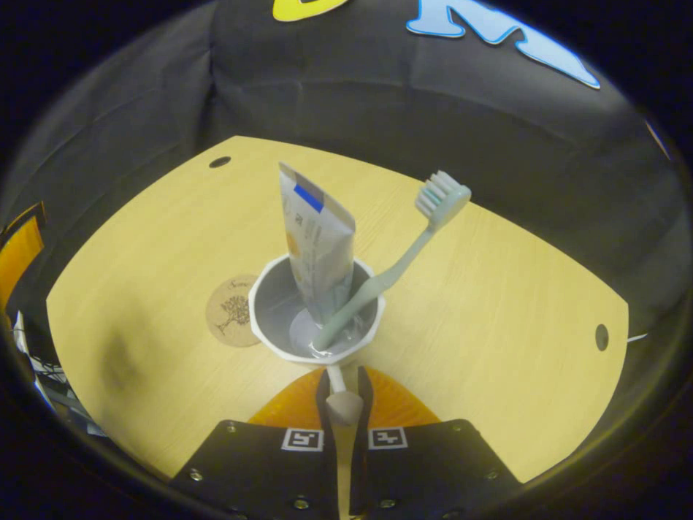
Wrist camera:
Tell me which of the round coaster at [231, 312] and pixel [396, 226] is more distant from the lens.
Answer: Pixel [396, 226].
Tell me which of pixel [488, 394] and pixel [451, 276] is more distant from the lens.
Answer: Pixel [451, 276].
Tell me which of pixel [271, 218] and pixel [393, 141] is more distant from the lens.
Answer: Pixel [393, 141].
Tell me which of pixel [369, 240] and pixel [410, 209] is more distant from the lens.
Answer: Pixel [410, 209].
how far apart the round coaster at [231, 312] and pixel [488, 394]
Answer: Roughly 283 mm.
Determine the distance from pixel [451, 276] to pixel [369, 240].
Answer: Roughly 113 mm.
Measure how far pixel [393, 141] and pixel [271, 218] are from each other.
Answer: Roughly 310 mm.
